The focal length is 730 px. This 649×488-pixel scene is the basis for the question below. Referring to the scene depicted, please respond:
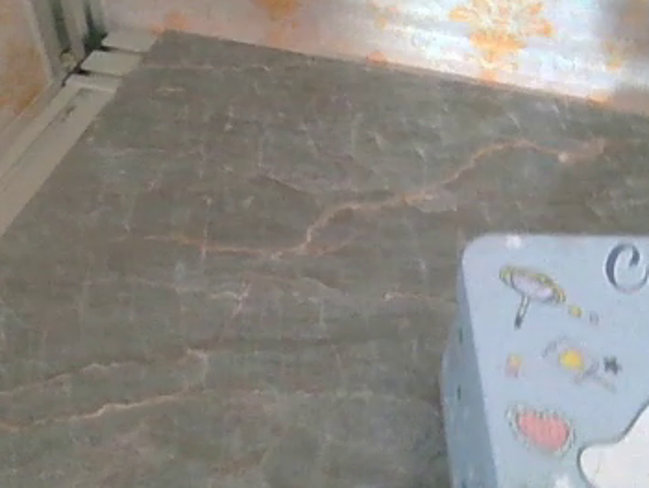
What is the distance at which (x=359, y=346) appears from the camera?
0.320m

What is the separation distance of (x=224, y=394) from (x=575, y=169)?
23.4 cm

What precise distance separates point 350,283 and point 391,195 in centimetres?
6.6

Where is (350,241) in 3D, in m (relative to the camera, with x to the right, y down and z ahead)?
(0.013, -0.001, 0.364)

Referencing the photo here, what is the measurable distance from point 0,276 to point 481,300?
22.9 cm

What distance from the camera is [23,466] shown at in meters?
0.276

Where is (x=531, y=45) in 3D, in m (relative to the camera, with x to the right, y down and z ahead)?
(0.124, -0.118, 0.444)

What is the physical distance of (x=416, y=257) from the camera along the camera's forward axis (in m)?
0.357

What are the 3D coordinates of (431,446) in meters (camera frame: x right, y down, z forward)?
(0.043, 0.081, 0.287)

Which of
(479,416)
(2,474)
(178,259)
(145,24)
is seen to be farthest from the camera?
(145,24)

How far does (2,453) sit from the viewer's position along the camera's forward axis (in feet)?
0.918

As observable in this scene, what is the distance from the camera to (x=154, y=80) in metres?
0.455

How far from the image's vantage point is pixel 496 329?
0.235 m

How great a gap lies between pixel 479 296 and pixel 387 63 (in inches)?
10.40

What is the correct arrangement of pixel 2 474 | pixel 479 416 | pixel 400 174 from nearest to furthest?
pixel 479 416 < pixel 2 474 < pixel 400 174

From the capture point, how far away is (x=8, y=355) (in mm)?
312

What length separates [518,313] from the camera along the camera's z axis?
0.239 m

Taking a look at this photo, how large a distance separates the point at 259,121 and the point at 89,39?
0.171 m

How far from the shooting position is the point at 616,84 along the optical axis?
0.444m

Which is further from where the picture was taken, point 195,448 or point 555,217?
point 555,217

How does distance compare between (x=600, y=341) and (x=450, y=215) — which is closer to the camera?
(x=600, y=341)

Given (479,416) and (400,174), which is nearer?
(479,416)
